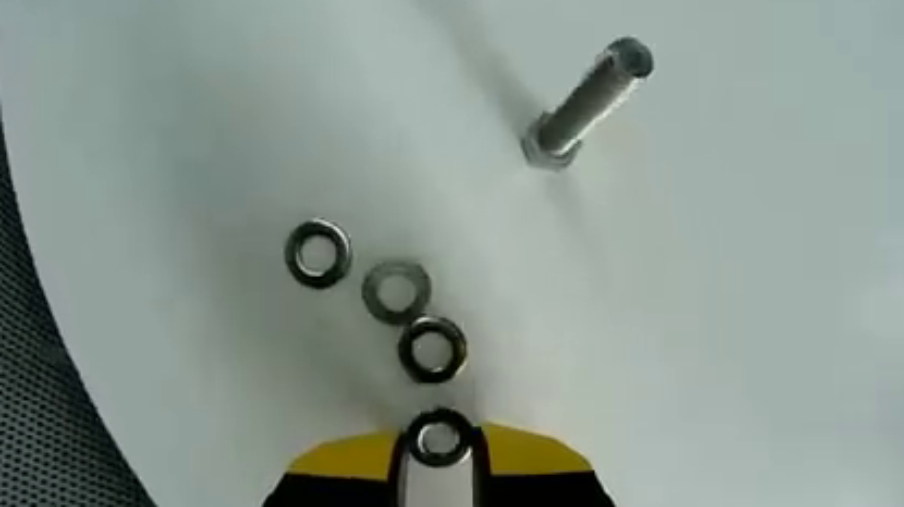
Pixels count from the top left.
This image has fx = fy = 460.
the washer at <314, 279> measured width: 2.0 centimeters
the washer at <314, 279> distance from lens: 13.0 centimeters
